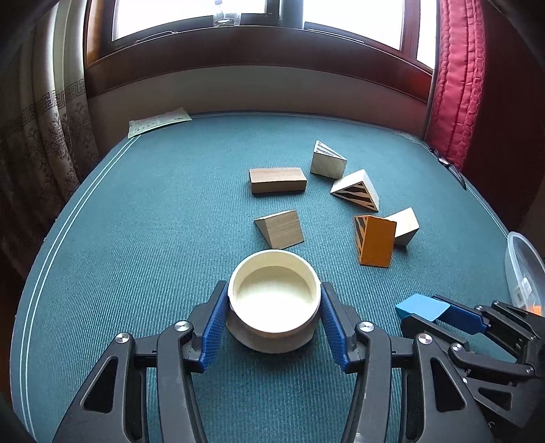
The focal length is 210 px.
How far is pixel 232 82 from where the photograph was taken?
417 millimetres

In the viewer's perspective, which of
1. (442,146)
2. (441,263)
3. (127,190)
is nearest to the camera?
(441,263)

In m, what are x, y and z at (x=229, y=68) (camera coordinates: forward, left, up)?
(0.392, 0.105, 0.394)

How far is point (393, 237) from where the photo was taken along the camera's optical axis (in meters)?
0.16

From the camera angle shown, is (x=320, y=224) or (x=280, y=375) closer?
(x=280, y=375)

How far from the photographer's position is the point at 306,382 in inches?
3.89

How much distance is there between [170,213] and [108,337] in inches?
5.12

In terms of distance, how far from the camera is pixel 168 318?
4.69 inches

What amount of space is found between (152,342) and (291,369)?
79 mm

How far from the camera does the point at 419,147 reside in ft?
1.37

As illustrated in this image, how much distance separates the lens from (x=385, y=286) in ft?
0.48

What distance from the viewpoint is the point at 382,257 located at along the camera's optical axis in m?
0.16

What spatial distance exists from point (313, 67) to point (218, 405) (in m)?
0.62

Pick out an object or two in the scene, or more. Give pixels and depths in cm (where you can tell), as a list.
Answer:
- brown bar (278,180): 21.1 cm
- pale wedge (405,224): 17.2 cm
- cream round bowl (274,300): 11.7 cm
- paper sheet (158,121): 37.0 cm
- plain wedge (280,229): 16.7 cm
- clear plastic container (525,272)

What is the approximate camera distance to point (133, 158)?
0.27 metres

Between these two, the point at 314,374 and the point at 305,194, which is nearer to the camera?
the point at 314,374

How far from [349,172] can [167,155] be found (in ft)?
0.87

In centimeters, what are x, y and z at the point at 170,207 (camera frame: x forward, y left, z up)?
(19.3, 10.4, 2.3)
